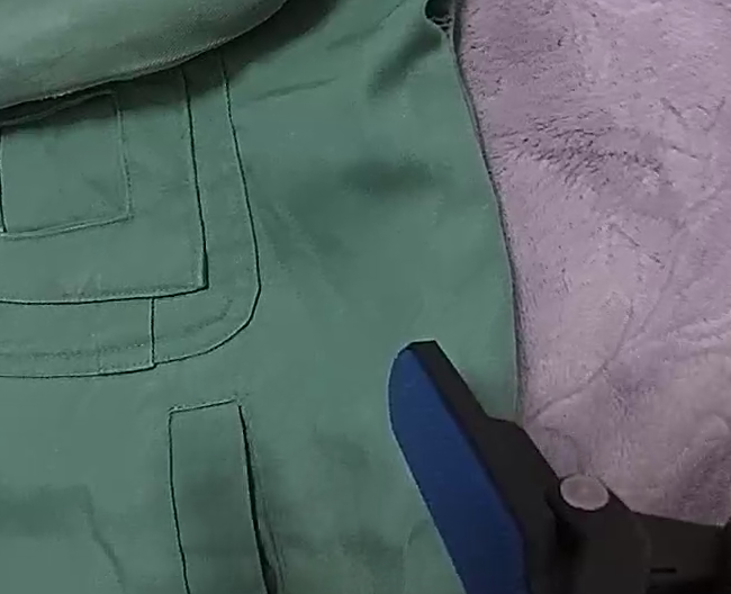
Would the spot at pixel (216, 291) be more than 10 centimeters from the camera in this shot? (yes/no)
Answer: Yes.
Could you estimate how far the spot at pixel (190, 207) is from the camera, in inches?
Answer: 7.9 inches.
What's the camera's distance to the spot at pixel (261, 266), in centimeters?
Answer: 19.4 centimeters.
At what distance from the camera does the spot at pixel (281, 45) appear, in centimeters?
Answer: 18.0 centimeters.
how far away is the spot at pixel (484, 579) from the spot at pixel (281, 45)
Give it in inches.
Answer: 5.8 inches.
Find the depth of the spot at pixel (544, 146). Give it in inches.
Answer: 6.7 inches.
